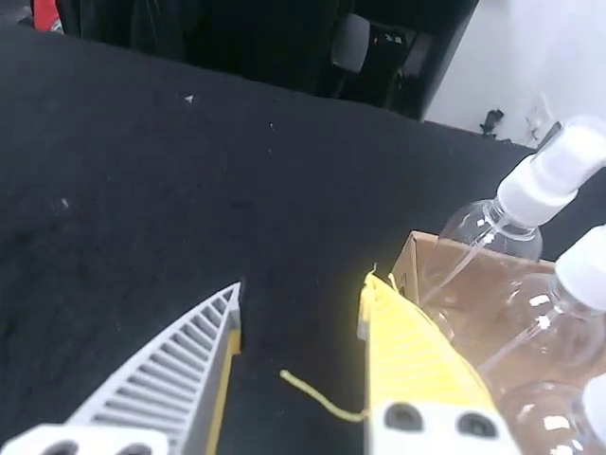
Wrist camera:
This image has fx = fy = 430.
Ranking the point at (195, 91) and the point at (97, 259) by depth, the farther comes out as the point at (195, 91).
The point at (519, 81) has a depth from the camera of 67.9 inches.
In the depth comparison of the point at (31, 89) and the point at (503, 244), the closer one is the point at (503, 244).
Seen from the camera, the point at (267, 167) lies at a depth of 16.7 inches.
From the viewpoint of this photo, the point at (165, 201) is 14.5 inches away.
